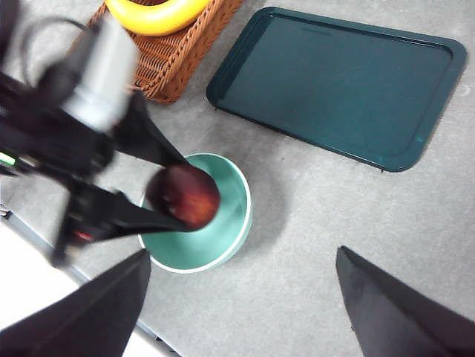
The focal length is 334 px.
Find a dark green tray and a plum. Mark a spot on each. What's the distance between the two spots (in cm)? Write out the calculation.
Dark green tray: pixel (334, 83), depth: about 38.8 cm
Plum: pixel (183, 195), depth: about 27.1 cm
Difference across the image: about 19.7 cm
Depth difference = 38.8 - 27.1 = 11.7 cm
Straight-line distance = sqrt(difference across the image^2 + depth difference^2) = sqrt(19.7^2 + 11.7^2) = 22.9 cm
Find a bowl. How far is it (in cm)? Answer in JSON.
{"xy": [231, 215], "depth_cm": 35.2}
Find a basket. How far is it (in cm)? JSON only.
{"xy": [179, 52], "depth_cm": 40.3}
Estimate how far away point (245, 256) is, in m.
0.34
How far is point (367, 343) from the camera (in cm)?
9.9
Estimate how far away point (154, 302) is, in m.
0.36
